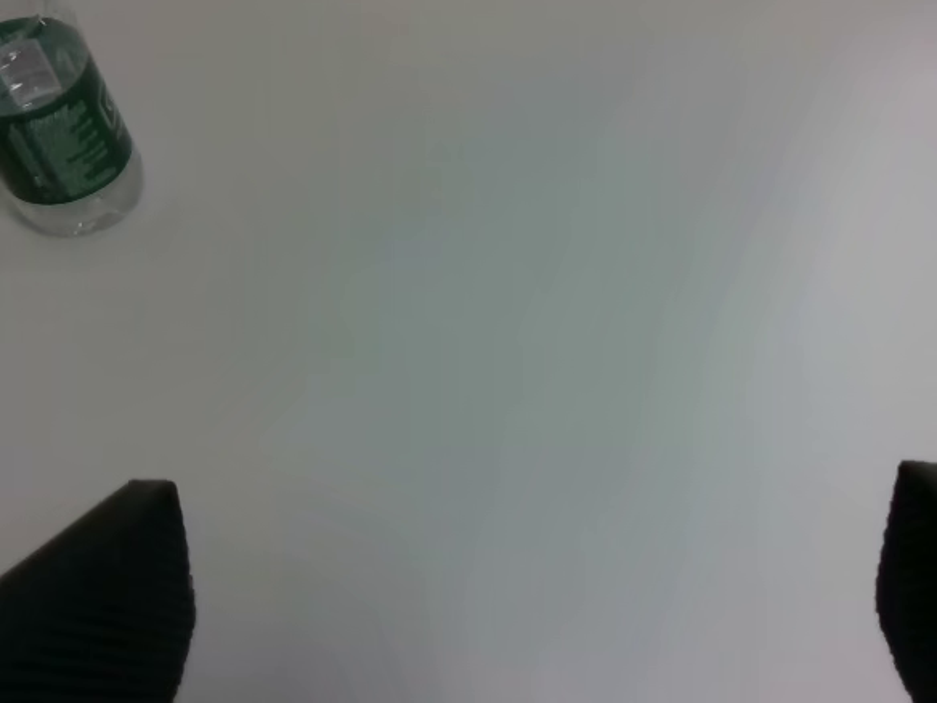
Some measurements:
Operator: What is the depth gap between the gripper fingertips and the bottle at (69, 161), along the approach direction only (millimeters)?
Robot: roughly 251 mm
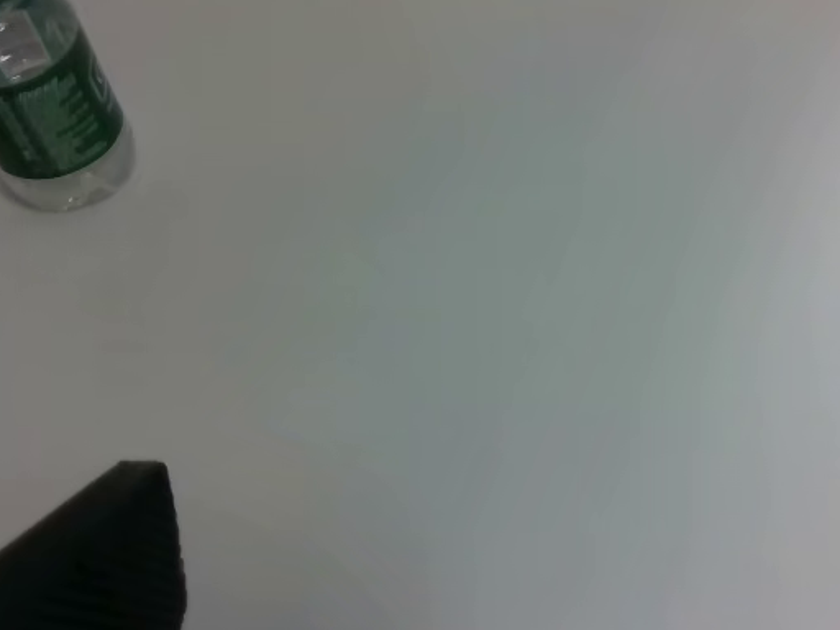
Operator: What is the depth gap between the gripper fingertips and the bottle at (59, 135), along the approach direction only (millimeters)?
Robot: roughly 250 mm
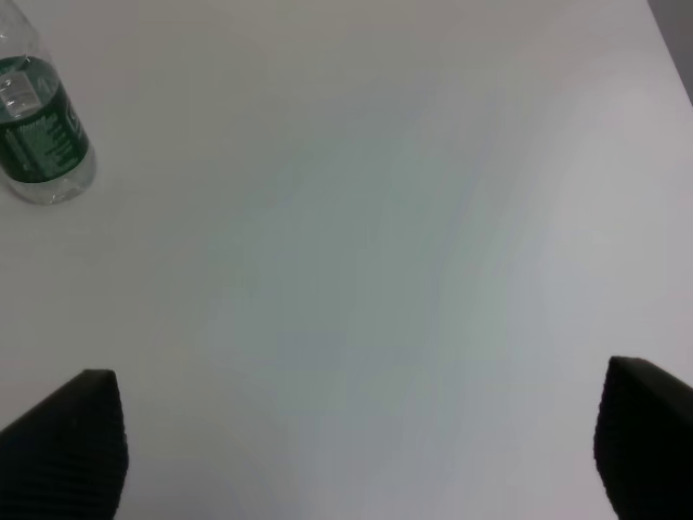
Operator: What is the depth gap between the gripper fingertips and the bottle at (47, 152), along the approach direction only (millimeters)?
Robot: roughly 255 mm
